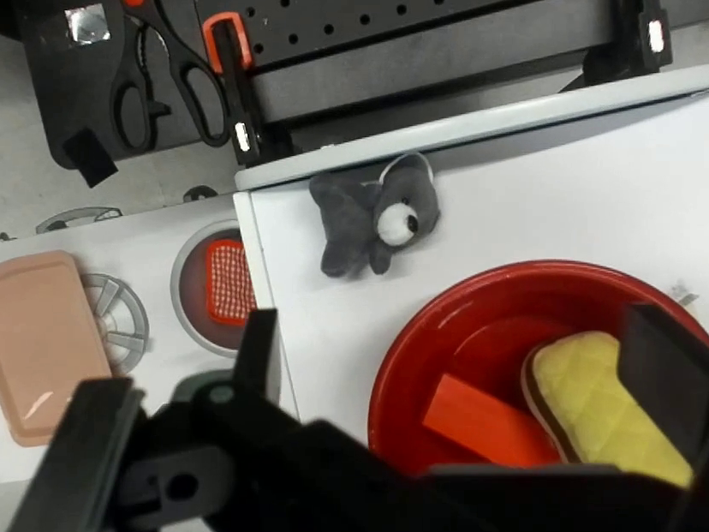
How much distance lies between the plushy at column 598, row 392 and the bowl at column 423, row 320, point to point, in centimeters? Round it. 8 centimeters.
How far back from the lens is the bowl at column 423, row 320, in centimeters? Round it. 28 centimeters.
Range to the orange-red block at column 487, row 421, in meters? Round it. 0.32 meters.
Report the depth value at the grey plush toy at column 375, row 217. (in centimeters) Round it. 30 centimeters.
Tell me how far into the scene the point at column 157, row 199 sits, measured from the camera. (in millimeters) 1161 millimeters.
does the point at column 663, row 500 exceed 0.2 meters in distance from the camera No.
